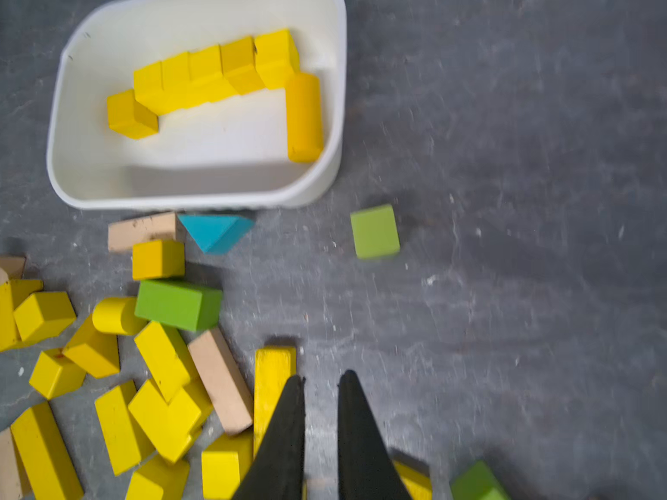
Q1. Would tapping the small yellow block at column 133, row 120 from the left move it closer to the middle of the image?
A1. yes

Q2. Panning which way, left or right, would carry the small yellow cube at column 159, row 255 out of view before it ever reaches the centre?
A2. right

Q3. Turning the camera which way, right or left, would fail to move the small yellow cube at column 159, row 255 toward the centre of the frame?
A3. right

